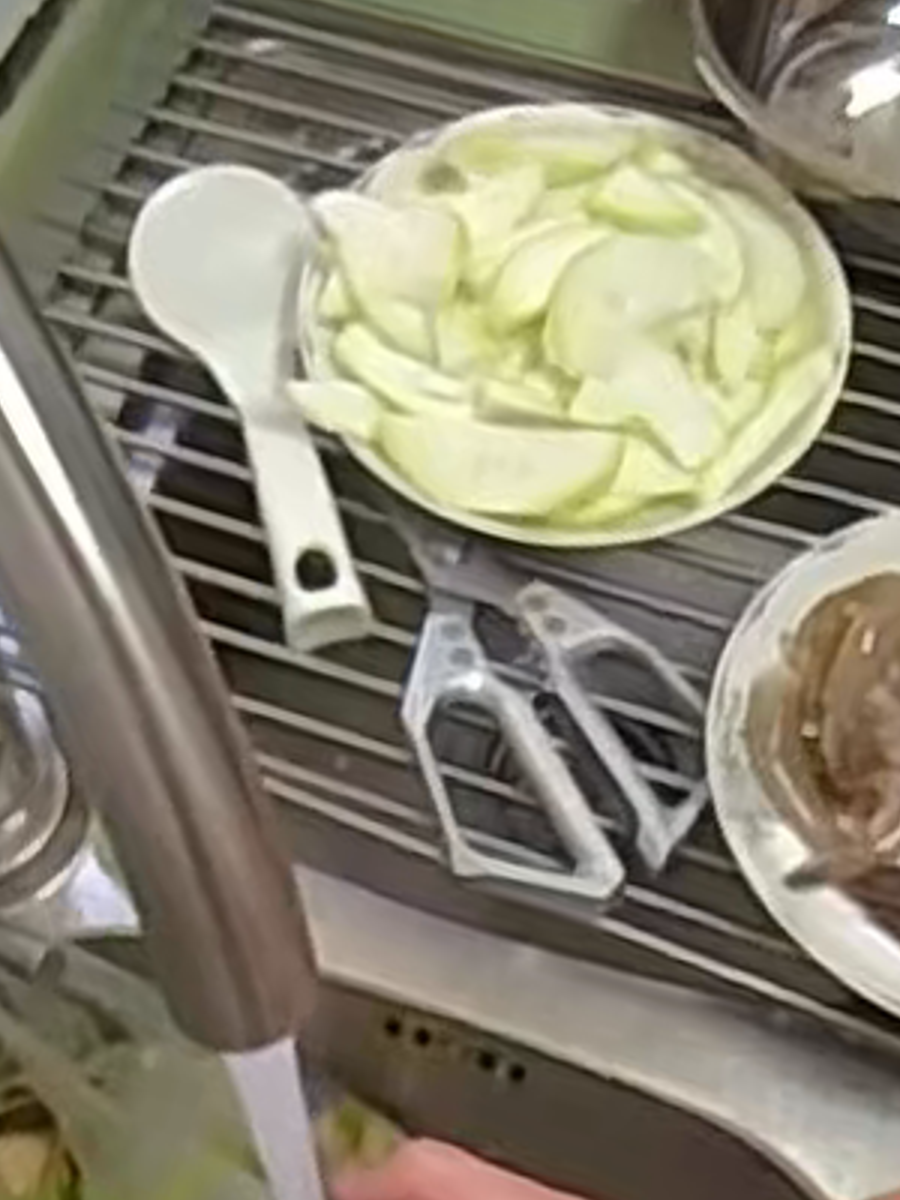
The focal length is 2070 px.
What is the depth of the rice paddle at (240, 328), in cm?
69.8
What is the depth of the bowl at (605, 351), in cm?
70.2
